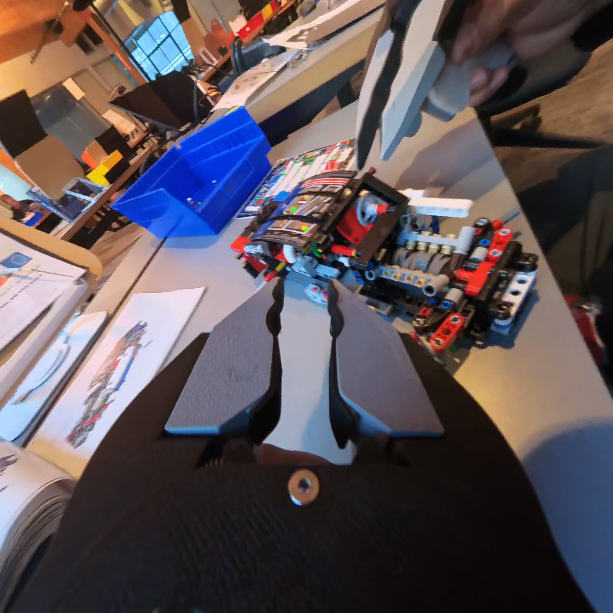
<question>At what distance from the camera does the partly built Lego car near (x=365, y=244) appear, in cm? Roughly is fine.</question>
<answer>Estimated at 17 centimetres.</answer>
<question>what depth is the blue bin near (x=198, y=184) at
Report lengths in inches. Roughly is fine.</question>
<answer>The depth is 26 inches.</answer>
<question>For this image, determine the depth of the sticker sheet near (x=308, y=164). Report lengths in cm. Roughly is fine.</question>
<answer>The camera is 42 centimetres from the sticker sheet near (x=308, y=164).</answer>
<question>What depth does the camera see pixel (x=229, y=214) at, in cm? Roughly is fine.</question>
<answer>Maybe 45 centimetres.</answer>
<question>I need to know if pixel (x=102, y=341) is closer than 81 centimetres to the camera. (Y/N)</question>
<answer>Y</answer>
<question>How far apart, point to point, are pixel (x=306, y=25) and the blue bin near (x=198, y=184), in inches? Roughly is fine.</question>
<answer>~20 inches</answer>
